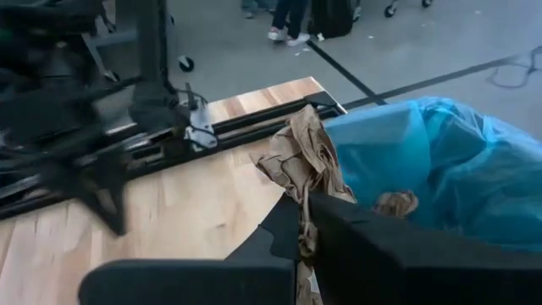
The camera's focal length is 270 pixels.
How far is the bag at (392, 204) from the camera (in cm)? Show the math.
True span: about 4.5 cm
Edge pixels: (376, 204), (417, 204)
Apparent span = 417 - 376 = 41 px
Depth = focal length * true span / apparent span = 270 * 4.5 / 41 = 29.6 cm
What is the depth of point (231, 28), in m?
3.017
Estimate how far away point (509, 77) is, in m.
2.200
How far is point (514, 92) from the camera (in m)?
2.055
